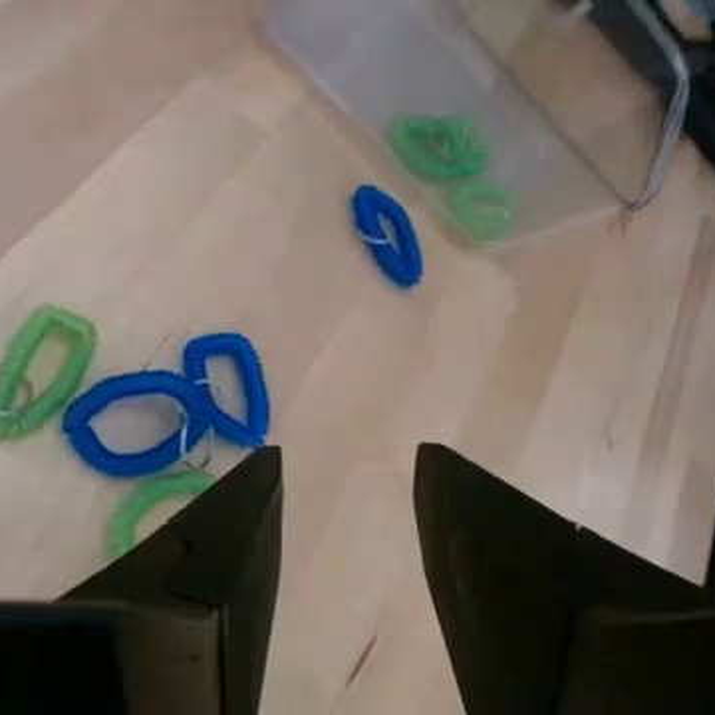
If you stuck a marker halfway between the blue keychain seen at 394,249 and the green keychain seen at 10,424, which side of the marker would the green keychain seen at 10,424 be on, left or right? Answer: left
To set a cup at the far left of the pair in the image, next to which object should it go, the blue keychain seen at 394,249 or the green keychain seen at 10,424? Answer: the green keychain
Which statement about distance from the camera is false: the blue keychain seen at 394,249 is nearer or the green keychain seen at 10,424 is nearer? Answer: the blue keychain is nearer
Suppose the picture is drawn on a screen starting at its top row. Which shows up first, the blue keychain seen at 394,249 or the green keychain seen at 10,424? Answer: the blue keychain
